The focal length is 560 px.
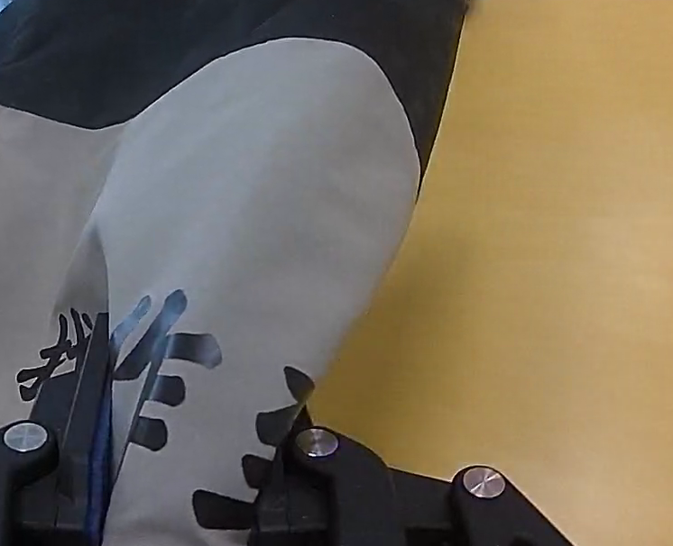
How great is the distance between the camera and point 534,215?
1.755ft

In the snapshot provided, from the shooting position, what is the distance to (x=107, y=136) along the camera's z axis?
0.189 m

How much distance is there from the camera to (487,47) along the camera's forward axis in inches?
30.24

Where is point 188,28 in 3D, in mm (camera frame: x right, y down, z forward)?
(-57, -99, 204)

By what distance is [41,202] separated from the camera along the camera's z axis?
18.6cm

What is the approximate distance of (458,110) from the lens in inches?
26.81

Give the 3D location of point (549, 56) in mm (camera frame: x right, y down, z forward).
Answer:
(322, -285, 710)

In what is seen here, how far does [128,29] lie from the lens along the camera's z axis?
0.692ft

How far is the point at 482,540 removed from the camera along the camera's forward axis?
0.226 ft

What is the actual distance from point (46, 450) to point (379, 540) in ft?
0.158

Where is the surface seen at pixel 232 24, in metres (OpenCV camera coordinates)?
(-0.037, -0.095, 0.194)

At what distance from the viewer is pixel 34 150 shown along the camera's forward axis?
0.193m

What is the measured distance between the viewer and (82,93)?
201 mm
